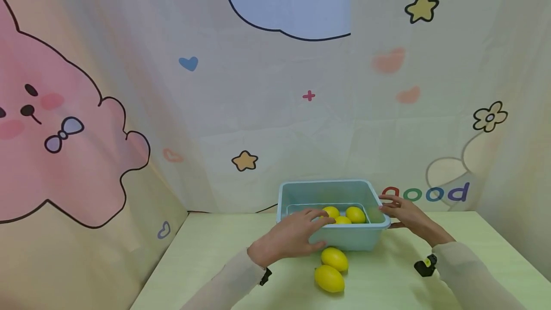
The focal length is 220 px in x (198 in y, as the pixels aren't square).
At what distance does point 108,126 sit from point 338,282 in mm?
724

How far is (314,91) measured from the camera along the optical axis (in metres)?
0.623

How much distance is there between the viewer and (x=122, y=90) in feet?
2.058

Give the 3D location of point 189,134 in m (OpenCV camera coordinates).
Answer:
(-0.260, -0.073, 0.695)

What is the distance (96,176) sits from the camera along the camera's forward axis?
0.538m

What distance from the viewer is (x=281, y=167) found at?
2.430 ft

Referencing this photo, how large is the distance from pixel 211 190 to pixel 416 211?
24.38 inches

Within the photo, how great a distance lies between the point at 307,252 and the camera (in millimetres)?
426

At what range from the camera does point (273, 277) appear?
0.590 meters

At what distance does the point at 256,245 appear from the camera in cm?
41.3

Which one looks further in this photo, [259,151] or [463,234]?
[463,234]

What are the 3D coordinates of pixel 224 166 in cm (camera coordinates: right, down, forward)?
(-15.9, 4.0, 74.1)

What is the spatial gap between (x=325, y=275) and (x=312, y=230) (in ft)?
0.673

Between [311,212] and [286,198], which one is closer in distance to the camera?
[311,212]

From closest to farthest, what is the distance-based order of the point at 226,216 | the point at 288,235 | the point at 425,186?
the point at 288,235
the point at 425,186
the point at 226,216

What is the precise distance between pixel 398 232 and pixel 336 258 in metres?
0.245

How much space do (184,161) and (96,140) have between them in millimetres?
250

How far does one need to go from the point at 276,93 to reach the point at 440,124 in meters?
0.479

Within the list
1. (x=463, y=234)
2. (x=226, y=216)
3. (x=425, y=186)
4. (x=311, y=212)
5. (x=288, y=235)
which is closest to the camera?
(x=288, y=235)

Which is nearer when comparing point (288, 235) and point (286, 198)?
point (288, 235)

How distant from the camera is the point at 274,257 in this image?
396 millimetres

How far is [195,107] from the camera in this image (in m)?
0.659

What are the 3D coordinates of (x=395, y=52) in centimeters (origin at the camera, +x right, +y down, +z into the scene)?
(31.8, -29.5, 56.9)
